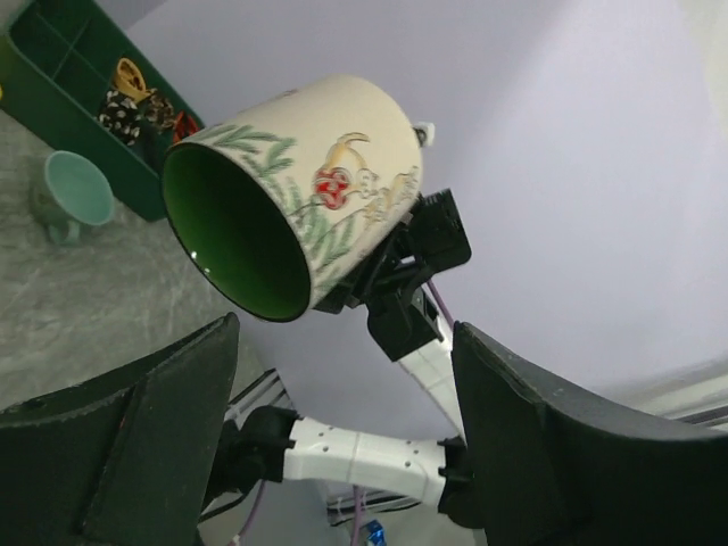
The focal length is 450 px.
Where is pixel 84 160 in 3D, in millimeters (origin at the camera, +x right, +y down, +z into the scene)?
(-344, -142, 546)

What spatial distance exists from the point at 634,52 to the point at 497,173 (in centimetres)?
26.4

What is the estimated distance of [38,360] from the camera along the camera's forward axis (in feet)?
1.510

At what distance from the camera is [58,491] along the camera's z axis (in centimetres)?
6.2

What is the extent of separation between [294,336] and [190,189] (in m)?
0.643

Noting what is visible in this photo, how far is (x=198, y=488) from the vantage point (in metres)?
0.114

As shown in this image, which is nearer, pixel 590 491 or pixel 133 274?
pixel 590 491

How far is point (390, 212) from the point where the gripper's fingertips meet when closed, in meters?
0.113

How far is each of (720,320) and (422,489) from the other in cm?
58.7

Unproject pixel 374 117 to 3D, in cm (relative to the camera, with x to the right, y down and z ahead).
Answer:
(0.7, -8.4, 23.6)

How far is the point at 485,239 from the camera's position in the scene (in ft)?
2.548

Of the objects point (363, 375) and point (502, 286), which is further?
point (363, 375)

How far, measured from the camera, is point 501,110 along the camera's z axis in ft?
2.399

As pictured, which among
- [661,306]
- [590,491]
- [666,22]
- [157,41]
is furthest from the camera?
[157,41]

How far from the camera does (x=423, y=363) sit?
18.16 inches

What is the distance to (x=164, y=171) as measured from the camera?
0.219 meters

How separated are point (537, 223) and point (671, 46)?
32.1 cm

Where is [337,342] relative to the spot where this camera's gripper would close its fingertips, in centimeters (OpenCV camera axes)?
(-4.2, 10.9, 69.5)

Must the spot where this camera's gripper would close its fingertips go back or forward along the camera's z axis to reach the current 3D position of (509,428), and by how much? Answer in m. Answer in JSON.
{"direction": "back", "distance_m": 0.056}

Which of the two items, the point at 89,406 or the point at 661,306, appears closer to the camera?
the point at 89,406

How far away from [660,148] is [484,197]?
10.94 inches

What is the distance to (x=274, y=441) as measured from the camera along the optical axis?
0.535 meters

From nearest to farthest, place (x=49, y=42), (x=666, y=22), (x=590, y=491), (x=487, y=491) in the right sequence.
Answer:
(x=590, y=491) → (x=487, y=491) → (x=49, y=42) → (x=666, y=22)

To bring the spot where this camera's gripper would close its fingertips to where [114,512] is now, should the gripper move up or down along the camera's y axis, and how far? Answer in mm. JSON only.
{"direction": "down", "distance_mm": 23}

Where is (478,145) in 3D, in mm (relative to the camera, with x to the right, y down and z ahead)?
(195, -221, 748)

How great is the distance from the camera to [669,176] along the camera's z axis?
2.294ft

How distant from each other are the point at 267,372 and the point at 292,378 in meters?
0.050
